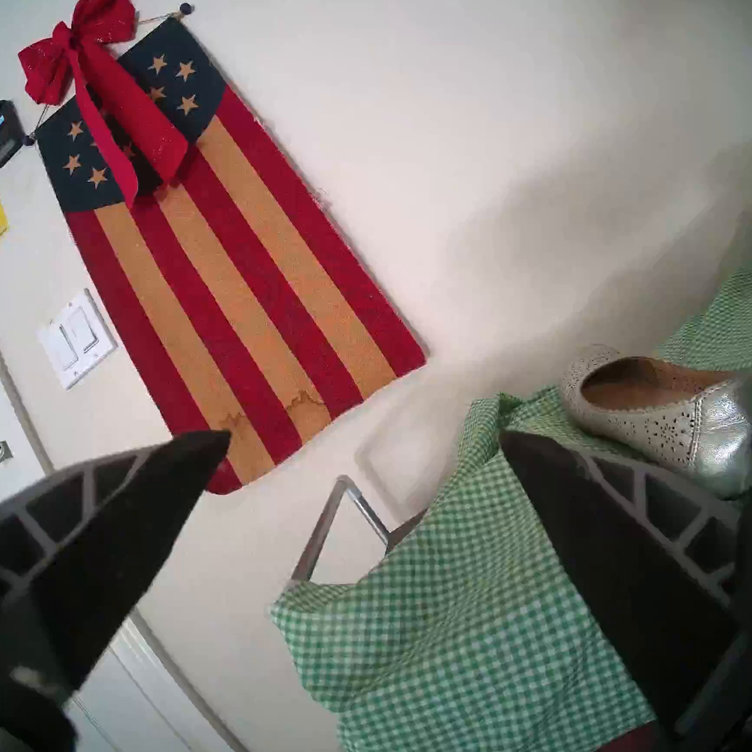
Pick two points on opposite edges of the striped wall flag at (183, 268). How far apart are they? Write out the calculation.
Real size ≈ 33.3 cm
Endpoints: (112, 319), (304, 185)
Size in the image = √((304 − 112)² + (319 − 185)²) = 234 px
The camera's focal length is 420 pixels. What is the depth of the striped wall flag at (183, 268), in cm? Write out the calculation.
Distance = focal length × real size ÷ size in the image = 420 × 33.3 ÷ 234 = 59.8 cm
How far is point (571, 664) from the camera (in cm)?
16.4
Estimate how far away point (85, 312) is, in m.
0.596
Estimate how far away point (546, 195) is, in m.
0.529
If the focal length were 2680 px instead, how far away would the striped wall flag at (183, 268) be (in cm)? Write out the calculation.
Distance = focal length × real size ÷ size in the image = 2680 × 33.3 ÷ 234 = 381.4 cm
